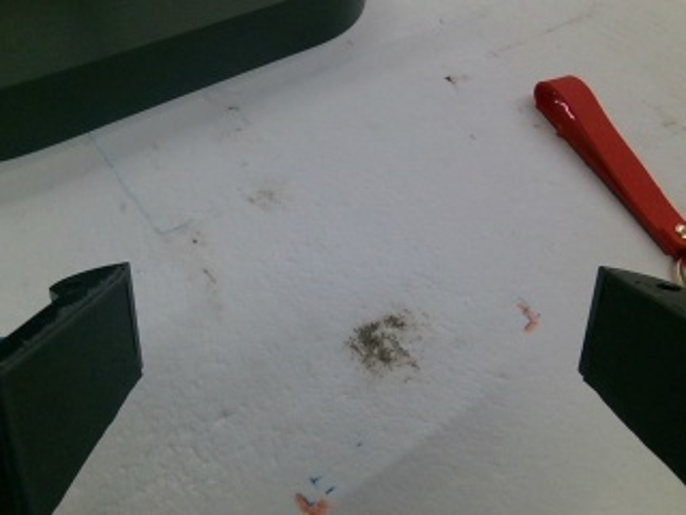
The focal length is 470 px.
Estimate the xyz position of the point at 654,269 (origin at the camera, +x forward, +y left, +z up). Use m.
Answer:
(0.195, -0.126, -0.005)

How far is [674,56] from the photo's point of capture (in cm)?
29.5

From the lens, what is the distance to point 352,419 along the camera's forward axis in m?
0.143

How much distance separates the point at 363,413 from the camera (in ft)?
0.473

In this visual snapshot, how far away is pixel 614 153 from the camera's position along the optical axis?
0.217 metres

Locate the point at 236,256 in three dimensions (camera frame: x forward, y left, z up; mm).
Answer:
(168, 39, 0)

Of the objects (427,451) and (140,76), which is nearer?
(427,451)

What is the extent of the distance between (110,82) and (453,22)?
20.0 centimetres

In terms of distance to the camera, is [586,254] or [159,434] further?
[586,254]

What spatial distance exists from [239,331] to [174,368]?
2.3 cm

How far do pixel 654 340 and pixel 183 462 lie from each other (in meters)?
0.117

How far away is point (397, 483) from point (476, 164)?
14.1 cm

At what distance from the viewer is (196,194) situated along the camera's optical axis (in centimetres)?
18.1

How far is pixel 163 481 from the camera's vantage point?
4.91 inches

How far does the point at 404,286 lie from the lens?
0.566ft

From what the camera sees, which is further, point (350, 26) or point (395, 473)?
point (350, 26)

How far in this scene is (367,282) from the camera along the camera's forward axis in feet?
0.562

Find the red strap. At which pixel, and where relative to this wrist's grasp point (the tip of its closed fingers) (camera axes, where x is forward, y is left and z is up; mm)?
(614, 162), offset (101, -119, 50)
